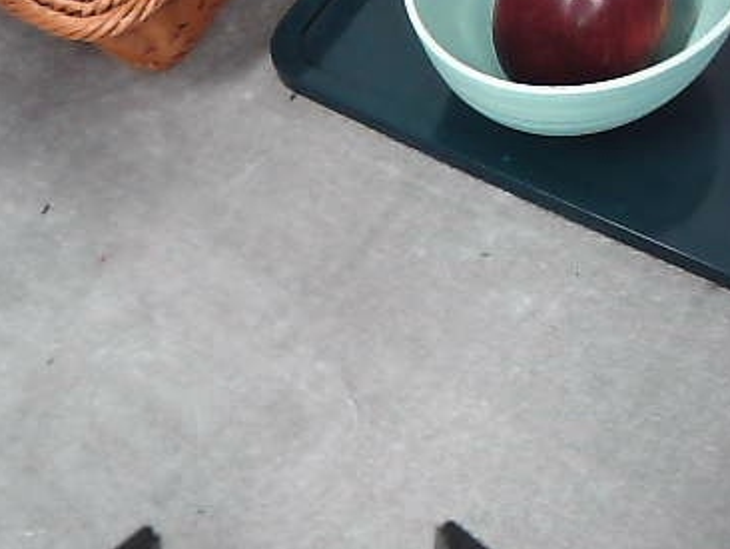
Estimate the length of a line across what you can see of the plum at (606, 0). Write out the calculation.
Physical span ~ 5.9 cm
Opposite edges: (495, 0), (669, 0)
Span in the image = 669 - 495 = 174 px
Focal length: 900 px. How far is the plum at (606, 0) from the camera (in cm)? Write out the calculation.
Depth = focal length * physical span / span in the image = 900 * 5.9 / 174 = 30.5 cm
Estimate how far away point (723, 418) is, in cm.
29.5
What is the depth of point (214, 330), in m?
0.357
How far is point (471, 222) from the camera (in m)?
0.350
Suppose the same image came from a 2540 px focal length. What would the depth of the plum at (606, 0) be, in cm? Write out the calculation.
Depth = focal length * physical span / span in the image = 2540 * 5.9 / 174 = 86.1 cm
